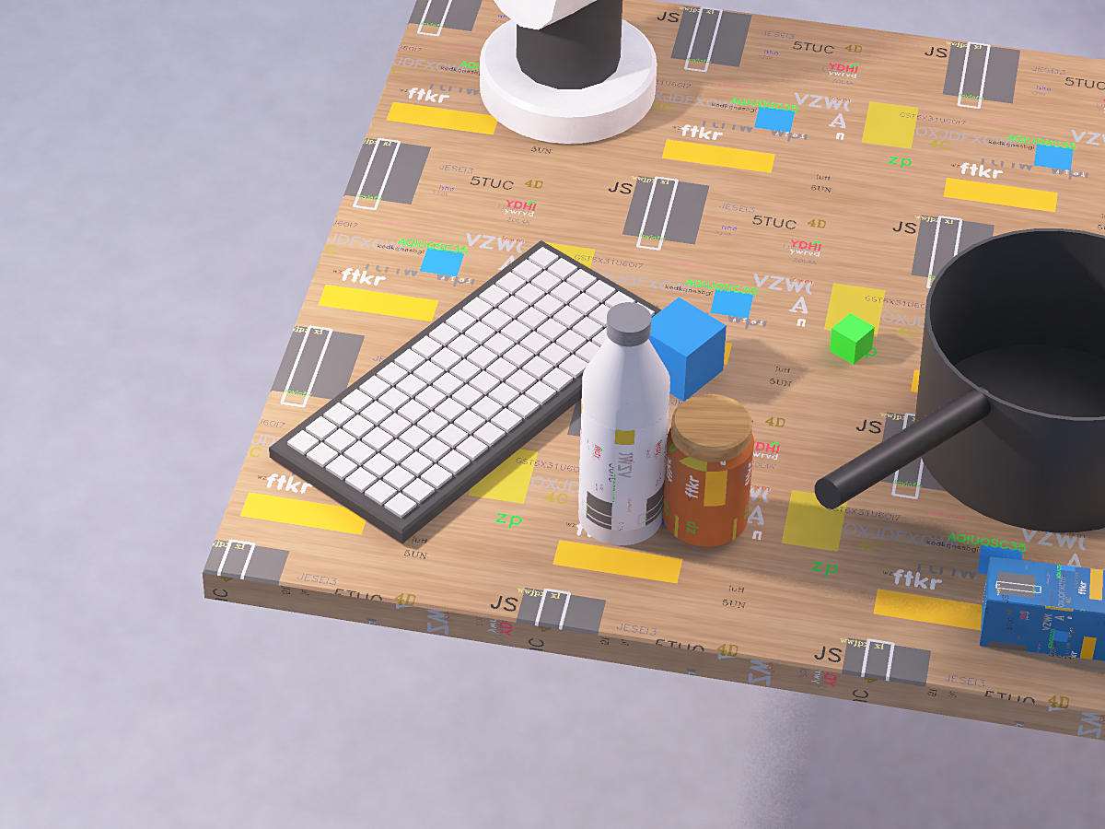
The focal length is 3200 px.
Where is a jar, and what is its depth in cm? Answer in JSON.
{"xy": [708, 471], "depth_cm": 220.0}
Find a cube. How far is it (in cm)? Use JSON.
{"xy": [688, 346], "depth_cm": 234.0}
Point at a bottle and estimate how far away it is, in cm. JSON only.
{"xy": [623, 432], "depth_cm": 218.1}
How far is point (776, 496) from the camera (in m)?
2.297
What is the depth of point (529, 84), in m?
2.573
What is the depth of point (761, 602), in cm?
222.3
